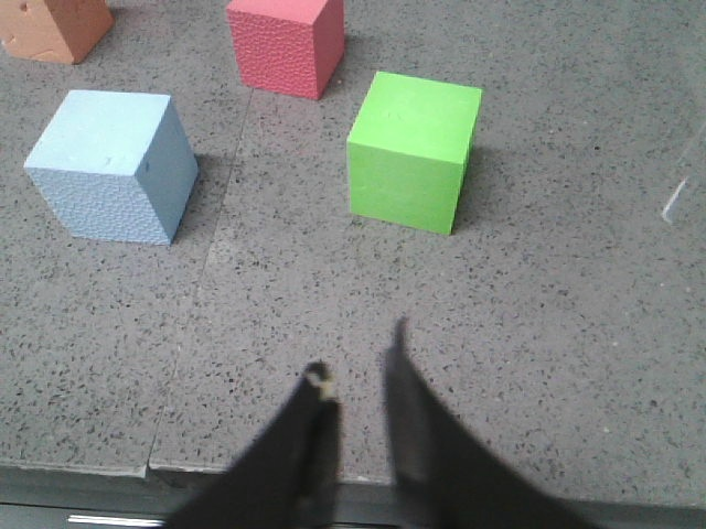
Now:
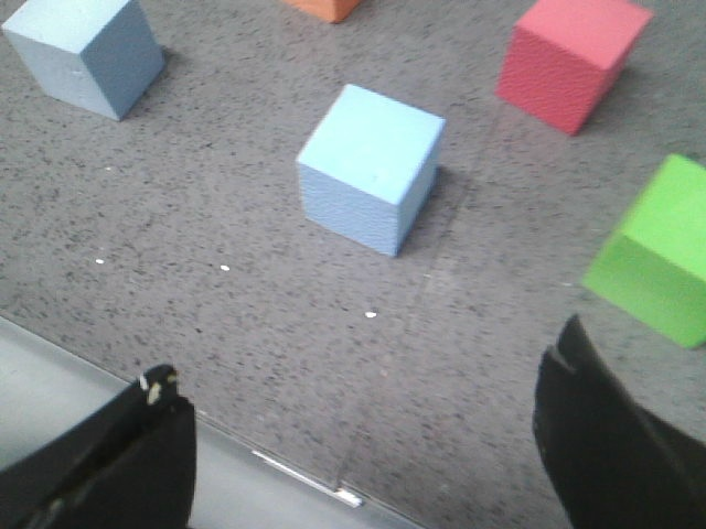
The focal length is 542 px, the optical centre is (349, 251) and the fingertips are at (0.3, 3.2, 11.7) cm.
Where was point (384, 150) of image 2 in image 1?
[115, 133]
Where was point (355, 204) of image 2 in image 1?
[101, 193]
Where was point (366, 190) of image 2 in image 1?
[101, 171]
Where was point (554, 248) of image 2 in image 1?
[321, 192]
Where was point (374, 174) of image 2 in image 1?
[107, 156]
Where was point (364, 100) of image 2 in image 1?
[88, 98]
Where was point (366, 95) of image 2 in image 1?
[90, 93]
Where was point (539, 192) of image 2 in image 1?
[299, 151]
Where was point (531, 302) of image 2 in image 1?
[309, 241]
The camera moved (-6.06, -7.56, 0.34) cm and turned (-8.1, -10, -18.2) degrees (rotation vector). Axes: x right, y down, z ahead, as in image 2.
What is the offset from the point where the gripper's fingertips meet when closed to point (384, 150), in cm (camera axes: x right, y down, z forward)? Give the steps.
Same point in image 1: (115, 133)
Lens distortion: small
With the camera's turn undone = (115, 133) rotated by (8.1, 10, 18.2) degrees = (270, 6)
Parallax in y = 6 − 150 = -144 px
Pixels from centre = 6 − 251 = -245 px
Depth = (focal length × move down − pixels from centre × move ahead) / parallax = (542 × (-7.56) − (-245) × 0.34) / (-144) = (-4097.52 − (-83.3)) / (-144) = -4014.22 / (-144) = 27.9 cm
Right of the camera = (x − centre x) × depth / focal length = (384 − 349) × 27.9 / 542 = 1.8 cm
Down from the camera = (y − centre y) × depth / focal length = (150 − 251) × 27.9 / 542 = -5.2 cm
From the fingertips = (right, down, depth) − fingertips = (1.8, -5.2, 27.9) − (0.3, 3.2, 11.7) = (1.5, -8.4, 16.2) cm
Between the fingers? no
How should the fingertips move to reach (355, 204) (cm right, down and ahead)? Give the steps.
Same point in image 1: (101, 193)
Lens distortion: small
With the camera's turn undone = (101, 193) rotated by (8.1, 10, 18.2) degrees = (241, 62)
Parallax in y = 62 − 204 = -142 px
Pixels from centre = 62 − 251 = -189 px
Depth = (focal length × move down − pixels from centre × move ahead) / parallax = (542 × (-7.56) − (-189) × 0.34) / (-142) = (-4097.52 − (-64.26)) / (-142) = -4033.26 / (-142) = 28.4 cm
Right of the camera = (x − centre x) × depth / focal length = (355 − 349) × 28.4 / 542 = 0.3 cm
Down from the camera = (y − centre y) × depth / focal length = (204 − 251) × 28.4 / 542 = -2.5 cm
From the fingertips = (right, down, depth) − fingertips = (0.3, -2.5, 28.4) − (0.3, 3.2, 11.7) = (0.0, -5.7, 16.7) cm
Between the fingers? no
